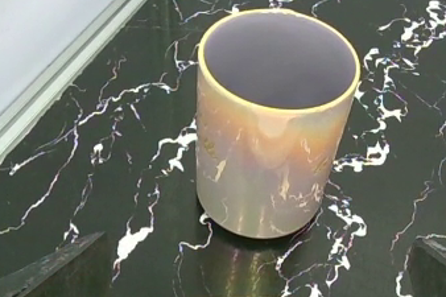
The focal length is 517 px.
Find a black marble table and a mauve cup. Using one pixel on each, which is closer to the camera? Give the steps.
Black marble table: at (440, 88), depth ≈ 45.6 cm
Mauve cup: at (274, 122), depth ≈ 25.1 cm
Compare the depths: 25.1 < 45.6
Closer: mauve cup
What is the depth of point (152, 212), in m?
0.338
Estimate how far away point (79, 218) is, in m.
0.329
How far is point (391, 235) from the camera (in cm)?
34.9
